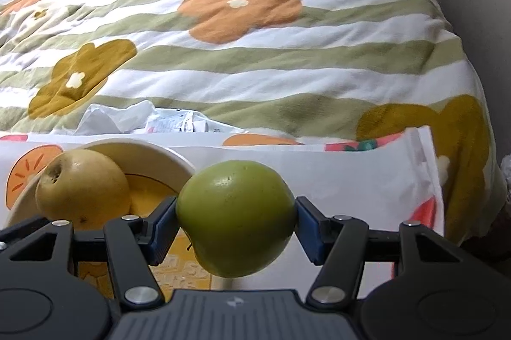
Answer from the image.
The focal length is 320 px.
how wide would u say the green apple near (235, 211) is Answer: My estimate is 0.044m.
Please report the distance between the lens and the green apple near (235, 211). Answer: It's about 0.113m away.
